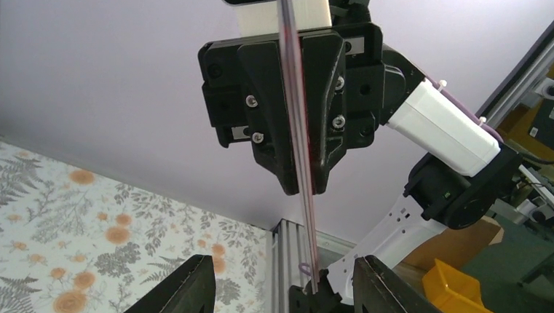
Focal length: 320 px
Q: what depth is the surface at (223, 91) at
A rough figure will do.
A: about 18 centimeters
Q: In this image, is the surface at (7, 175) over 100 centimeters away from the camera? (yes/no)
A: no
Q: Tell me how far into the scene the surface at (111, 39) sits, measured from the camera. A rough figure will do.
A: about 63 centimeters
Q: Measure the surface at (111, 39) to the surface at (445, 26), straight line. A rough figure will do.
A: about 66 centimeters
Q: Has the surface at (519, 58) got more than 30 centimeters of space between it and the camera? (yes/no)
A: yes
